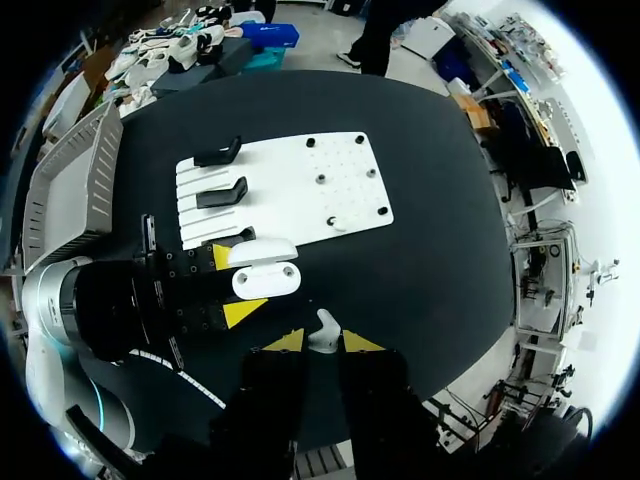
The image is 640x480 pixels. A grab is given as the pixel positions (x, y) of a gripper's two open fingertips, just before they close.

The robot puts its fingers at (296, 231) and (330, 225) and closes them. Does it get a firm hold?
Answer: No

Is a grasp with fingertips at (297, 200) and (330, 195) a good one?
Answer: No

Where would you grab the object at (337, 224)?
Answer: [[321, 229], [344, 221]]

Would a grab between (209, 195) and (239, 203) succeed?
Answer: No

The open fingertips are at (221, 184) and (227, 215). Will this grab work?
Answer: Yes

